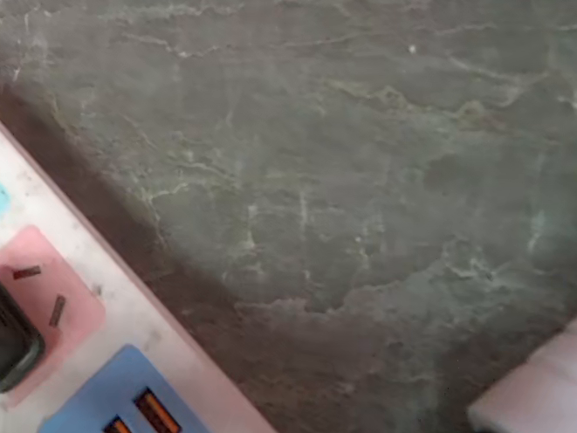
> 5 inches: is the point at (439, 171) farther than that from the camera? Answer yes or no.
Yes.
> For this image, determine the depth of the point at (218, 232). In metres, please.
0.190 metres.
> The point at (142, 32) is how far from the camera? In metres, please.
0.208 metres.
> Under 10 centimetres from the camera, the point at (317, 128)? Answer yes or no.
No.
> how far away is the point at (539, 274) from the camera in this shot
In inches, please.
7.9 inches.
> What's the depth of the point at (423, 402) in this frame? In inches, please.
7.3 inches.
